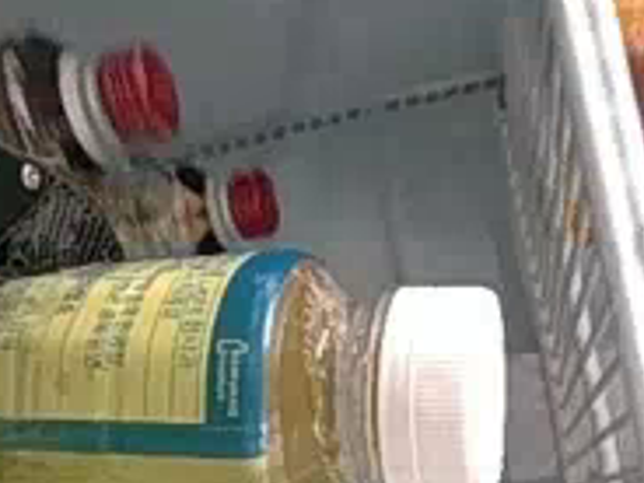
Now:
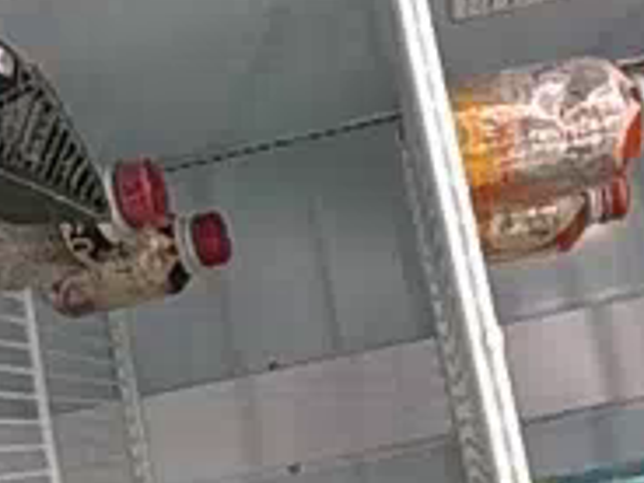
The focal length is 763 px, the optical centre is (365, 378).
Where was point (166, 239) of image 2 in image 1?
[194, 198]
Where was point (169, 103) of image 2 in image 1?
[214, 45]
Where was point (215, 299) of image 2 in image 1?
hidden
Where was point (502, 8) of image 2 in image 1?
out of view
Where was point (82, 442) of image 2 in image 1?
hidden
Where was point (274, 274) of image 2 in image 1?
[339, 275]
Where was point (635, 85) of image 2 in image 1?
out of view
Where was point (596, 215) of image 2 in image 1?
out of view
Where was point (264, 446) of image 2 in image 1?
out of view
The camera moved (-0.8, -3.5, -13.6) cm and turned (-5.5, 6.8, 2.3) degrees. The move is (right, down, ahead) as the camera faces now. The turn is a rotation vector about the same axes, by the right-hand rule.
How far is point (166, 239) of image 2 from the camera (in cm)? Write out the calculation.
Same point in image 1: (194, 198)
Lens distortion: small
Without the rotation = (194, 198) rotated by (5.5, -6.8, -2.3) degrees = (80, 120)
Shift in y = 120 - 239 = -119 px
Pixels from centre = 120 - 378 = -258 px
Depth = (focal length * move down - pixels from centre * move ahead) / shift = (763 * (-3.5) - (-258) * (-13.6)) / (-119) = (-2670.5 - 3508.8) / (-119) = -6179.3 / (-119) = 51.9 cm
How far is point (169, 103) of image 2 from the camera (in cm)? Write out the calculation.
Same point in image 1: (214, 45)
Lens distortion: small
Without the rotation = (214, 45) rotated by (5.5, -6.8, -2.3) degrees = (91, -51)
Shift in y = -51 - 103 = -154 px
Pixels from centre = -51 - 378 = -429 px
Depth = (focal length * move down - pixels from centre * move ahead) / shift = (763 * (-3.5) - (-429) * (-13.6)) / (-154) = (-2670.5 - 5834.4) / (-154) = -8504.9 / (-154) = 55.2 cm
